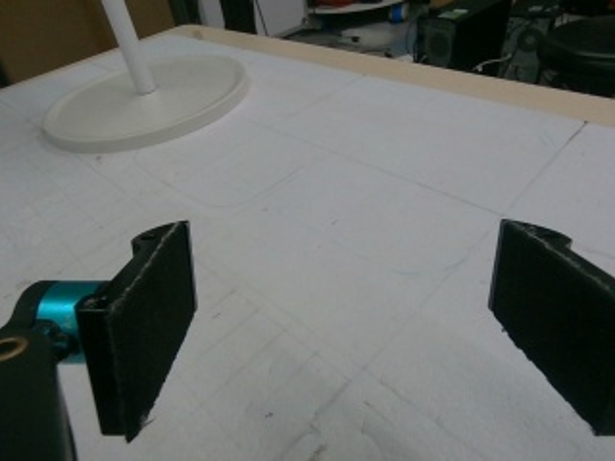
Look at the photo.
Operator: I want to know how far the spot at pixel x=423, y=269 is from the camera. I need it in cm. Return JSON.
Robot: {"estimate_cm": 21.2}
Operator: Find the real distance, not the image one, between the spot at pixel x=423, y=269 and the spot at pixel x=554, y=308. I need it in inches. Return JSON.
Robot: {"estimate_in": 5.1}
